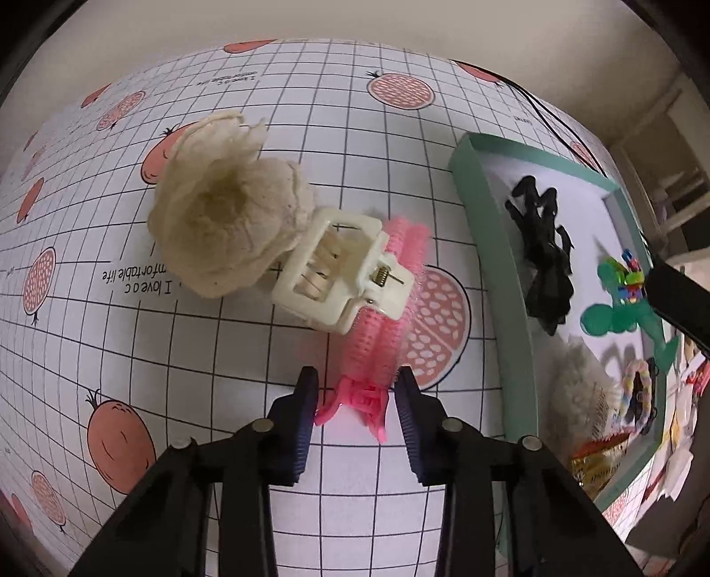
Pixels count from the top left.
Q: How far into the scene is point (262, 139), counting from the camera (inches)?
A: roughly 4.6 in
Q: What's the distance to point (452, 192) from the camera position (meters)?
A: roughly 0.165 m
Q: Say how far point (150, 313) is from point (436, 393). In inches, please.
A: roughly 6.6 in
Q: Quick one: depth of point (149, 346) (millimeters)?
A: roughly 122 mm
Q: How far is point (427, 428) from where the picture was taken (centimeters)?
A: roughly 8.0 cm
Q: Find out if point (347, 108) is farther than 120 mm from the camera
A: yes
